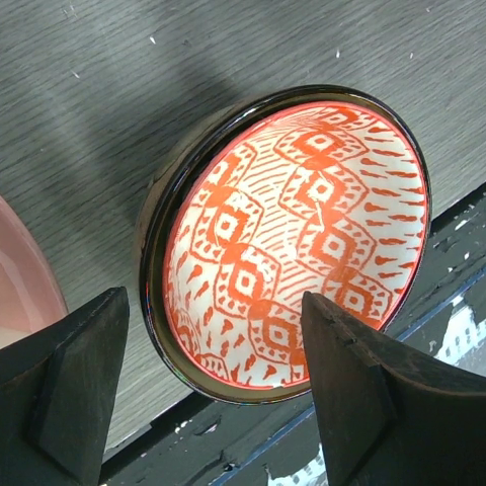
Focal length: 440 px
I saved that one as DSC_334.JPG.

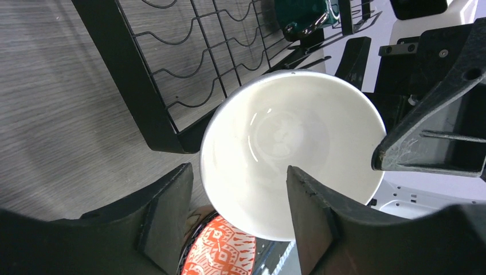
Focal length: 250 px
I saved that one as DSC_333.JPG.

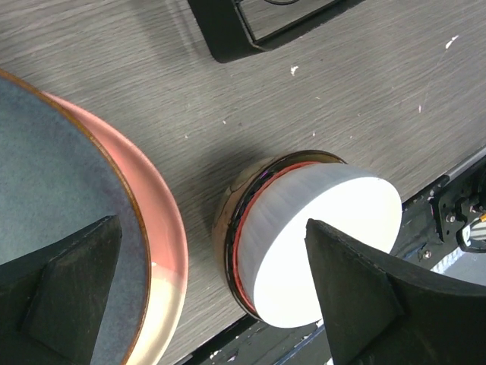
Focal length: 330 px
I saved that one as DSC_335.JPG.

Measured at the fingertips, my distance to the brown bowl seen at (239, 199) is 0.06 metres.
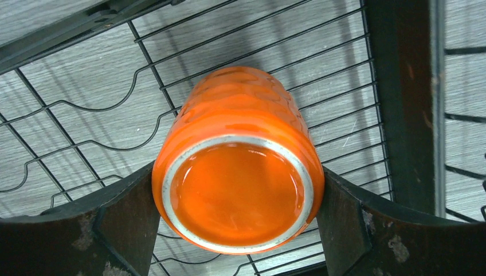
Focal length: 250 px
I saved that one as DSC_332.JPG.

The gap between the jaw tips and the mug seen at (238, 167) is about 0.05 metres.
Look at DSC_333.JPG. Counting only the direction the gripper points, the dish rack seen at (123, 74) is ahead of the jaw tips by 0.08 metres.
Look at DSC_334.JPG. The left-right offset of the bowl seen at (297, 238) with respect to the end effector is 0.04 metres to the right.
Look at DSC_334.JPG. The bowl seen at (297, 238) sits 0.22 metres from the camera.
